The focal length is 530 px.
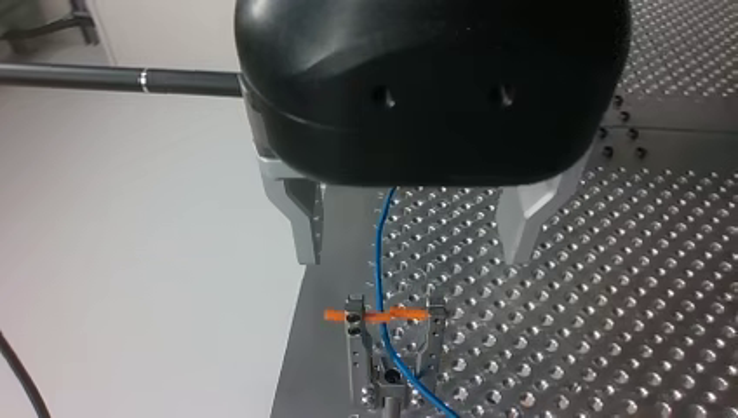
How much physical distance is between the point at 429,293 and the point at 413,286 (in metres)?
0.012

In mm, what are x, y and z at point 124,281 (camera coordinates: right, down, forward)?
(-596, 132, 1263)

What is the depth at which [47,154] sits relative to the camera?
160.8cm

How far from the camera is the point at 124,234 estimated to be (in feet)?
4.502

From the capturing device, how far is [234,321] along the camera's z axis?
1184 mm

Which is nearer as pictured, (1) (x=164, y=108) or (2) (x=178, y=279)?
(2) (x=178, y=279)

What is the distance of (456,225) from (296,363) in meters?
0.170

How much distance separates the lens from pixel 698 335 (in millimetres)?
353

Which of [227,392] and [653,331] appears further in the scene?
[227,392]

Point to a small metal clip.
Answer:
[394,343]

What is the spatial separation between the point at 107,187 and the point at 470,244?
54.21 inches

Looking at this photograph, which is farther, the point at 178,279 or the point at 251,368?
the point at 178,279

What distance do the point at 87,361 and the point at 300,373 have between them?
971 mm

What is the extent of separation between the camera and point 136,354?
3.679 feet

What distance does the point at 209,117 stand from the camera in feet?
5.653

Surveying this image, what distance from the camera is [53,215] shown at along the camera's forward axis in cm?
142.3

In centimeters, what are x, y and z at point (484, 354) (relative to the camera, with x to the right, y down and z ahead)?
(7.1, 8.3, 34.3)

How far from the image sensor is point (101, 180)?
1.521 m
